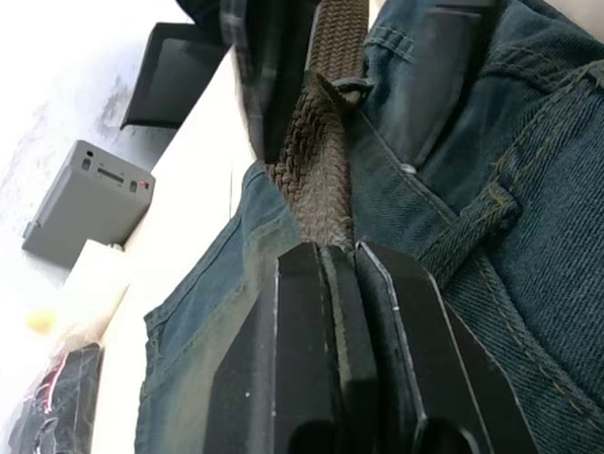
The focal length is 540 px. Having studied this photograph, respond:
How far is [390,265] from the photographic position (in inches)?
3.11

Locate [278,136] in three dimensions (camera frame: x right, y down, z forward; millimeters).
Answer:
(-7, -27, 161)

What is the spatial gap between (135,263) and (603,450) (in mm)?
597

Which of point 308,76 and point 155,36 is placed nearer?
point 308,76

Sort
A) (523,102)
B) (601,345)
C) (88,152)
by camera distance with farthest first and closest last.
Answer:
(88,152) → (523,102) → (601,345)

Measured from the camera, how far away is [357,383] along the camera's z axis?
0.061m

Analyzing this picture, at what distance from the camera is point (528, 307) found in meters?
0.128

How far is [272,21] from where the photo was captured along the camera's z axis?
144 millimetres

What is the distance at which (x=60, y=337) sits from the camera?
2.054 ft

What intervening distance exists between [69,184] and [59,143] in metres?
0.253

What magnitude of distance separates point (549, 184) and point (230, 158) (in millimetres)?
393

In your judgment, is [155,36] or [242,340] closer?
[242,340]

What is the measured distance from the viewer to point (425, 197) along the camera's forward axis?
7.36 inches

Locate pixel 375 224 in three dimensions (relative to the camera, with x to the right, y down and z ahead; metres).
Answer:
(0.028, -0.001, 0.212)

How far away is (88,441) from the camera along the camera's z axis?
48.3cm

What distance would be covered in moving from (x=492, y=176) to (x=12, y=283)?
691 mm

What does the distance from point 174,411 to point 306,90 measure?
0.856ft

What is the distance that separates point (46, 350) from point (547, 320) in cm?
66.3

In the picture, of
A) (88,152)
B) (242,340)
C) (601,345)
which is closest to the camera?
(242,340)

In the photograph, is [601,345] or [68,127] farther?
[68,127]

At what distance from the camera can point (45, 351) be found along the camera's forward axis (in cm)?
65.3

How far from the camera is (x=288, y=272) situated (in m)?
0.075

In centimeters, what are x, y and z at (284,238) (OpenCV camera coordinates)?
(-1.0, 0.7, 29.8)
